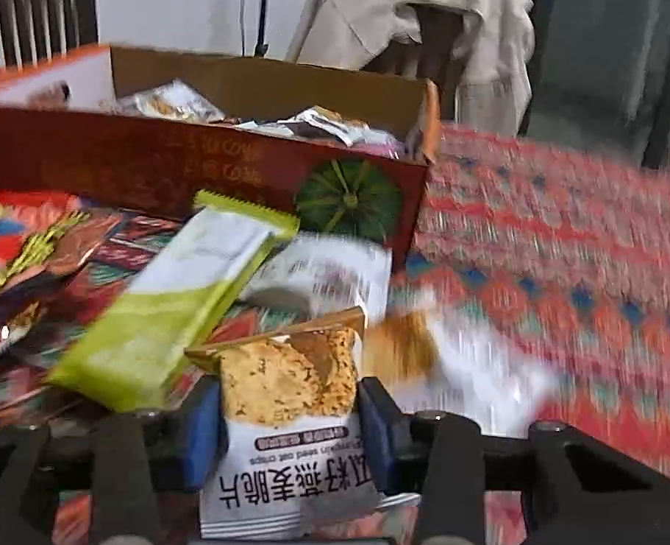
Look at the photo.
**Question:** How much farther from the camera is the point at (623, 126) than the green-and-white bar at (179, 304)? Use a full sentence.
**Answer:** Subtracting the depth of the green-and-white bar at (179, 304) from that of the point at (623, 126) gives 191.0 cm.

**Question:** How much farther from the camera is the point at (379, 292) than the white oat-crisp packet at (289, 415)? Use a full sentence.
**Answer:** Subtracting the depth of the white oat-crisp packet at (289, 415) from that of the point at (379, 292) gives 14.5 cm.

**Question:** How much farther from the camera is the point at (568, 43) than the point at (546, 22)? Use a full sentence.
**Answer:** Subtracting the depth of the point at (546, 22) from that of the point at (568, 43) gives 32.6 cm.

**Question:** depth of the point at (54, 146)
Use a full sentence.
**Answer:** Measured from the camera, the point at (54, 146) is 30.4 cm away.

**Question:** How far would I have to move to get from the white oat-crisp packet at (289, 415) to the green-and-white bar at (179, 304) in a straight line? Use a full sentence.
**Answer:** The white oat-crisp packet at (289, 415) and the green-and-white bar at (179, 304) sit about 9.3 cm from each other.

**Question:** Is the point at (646, 431) further away from the camera than the point at (599, 274)?
**Answer:** Nope.

**Question:** How far is the point at (623, 126) to the point at (54, 146)? Use a full sentence.
**Answer:** The point at (623, 126) and the point at (54, 146) sit about 238.9 cm from each other.

